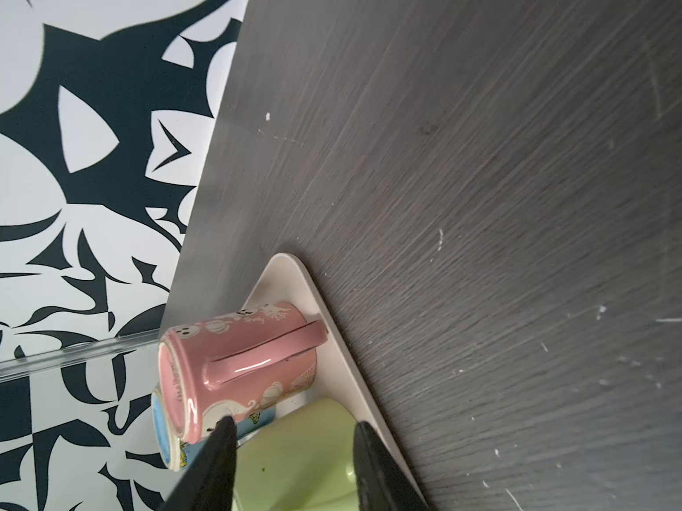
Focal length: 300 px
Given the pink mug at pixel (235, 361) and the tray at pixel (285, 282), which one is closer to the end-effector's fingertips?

The pink mug.

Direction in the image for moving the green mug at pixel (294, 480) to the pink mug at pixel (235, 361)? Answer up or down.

Up.

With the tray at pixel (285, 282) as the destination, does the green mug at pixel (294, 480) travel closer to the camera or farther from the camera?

Farther.

